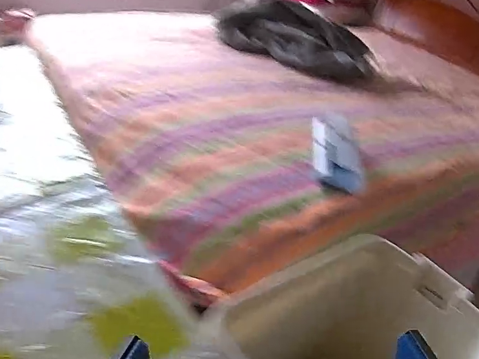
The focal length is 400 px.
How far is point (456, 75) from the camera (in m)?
1.59
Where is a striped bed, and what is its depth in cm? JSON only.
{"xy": [272, 131], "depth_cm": 53.1}
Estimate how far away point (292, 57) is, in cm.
88.0
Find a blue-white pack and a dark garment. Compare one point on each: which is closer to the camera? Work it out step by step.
Blue-white pack: pixel (337, 153), depth ≈ 44.7 cm
Dark garment: pixel (298, 40), depth ≈ 90.5 cm
Comparison: 44.7 < 90.5
Closer: blue-white pack
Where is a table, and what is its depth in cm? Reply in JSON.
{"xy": [13, 285], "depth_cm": 25.5}
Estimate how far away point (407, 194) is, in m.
0.51
